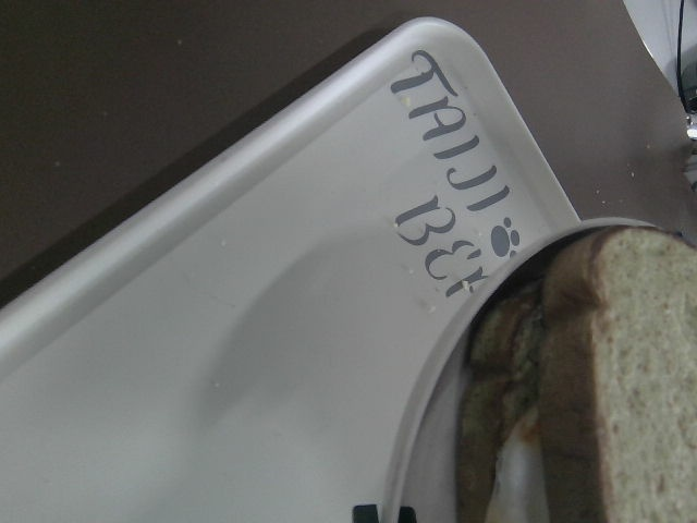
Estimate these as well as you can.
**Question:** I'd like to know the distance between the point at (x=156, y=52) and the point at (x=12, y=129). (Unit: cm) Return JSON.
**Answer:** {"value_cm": 5.2}

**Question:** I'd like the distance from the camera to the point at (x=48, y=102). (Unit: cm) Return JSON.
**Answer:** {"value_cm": 15.4}

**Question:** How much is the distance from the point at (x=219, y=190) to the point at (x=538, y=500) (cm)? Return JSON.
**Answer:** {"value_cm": 13.6}

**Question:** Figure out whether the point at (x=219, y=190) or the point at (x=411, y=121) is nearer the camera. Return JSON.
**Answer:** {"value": "point at (x=219, y=190)"}

